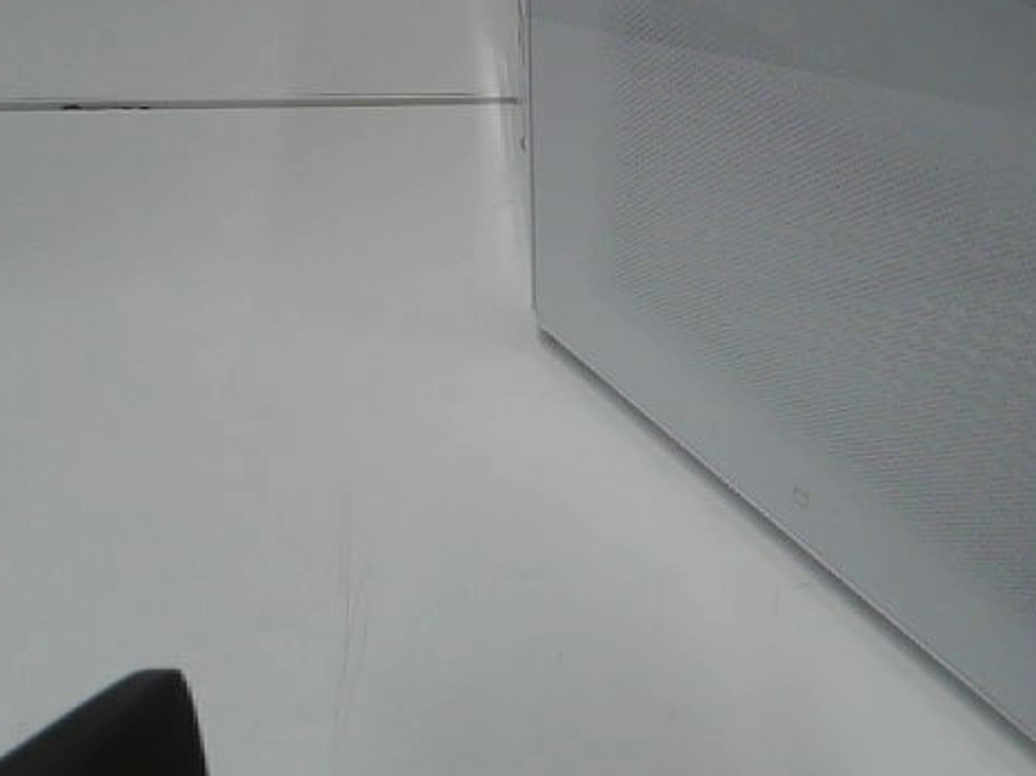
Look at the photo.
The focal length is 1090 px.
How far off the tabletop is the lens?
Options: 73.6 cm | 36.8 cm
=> 36.8 cm
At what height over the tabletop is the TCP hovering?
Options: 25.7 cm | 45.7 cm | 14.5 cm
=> 25.7 cm
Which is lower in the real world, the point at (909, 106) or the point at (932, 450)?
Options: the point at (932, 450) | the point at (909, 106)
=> the point at (932, 450)
